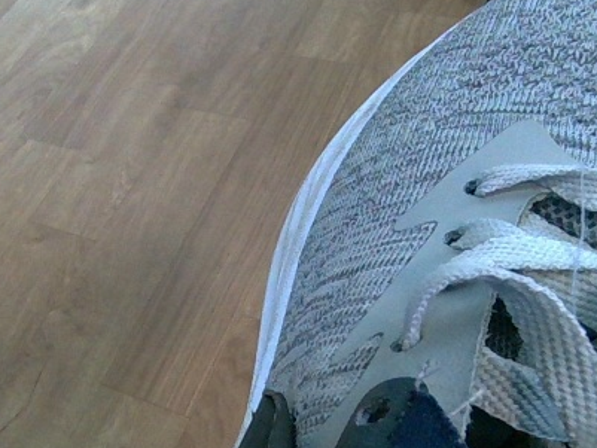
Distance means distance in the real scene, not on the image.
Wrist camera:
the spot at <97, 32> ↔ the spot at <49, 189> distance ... 0.353 metres.
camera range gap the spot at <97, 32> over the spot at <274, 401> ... 0.914 metres.
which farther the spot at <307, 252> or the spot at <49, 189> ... The spot at <49, 189>.
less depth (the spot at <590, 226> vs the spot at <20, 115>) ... The spot at <590, 226>.
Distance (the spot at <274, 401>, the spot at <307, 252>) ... 0.052 metres.
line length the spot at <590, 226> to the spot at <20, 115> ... 0.931 metres.
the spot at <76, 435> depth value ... 0.566 metres.
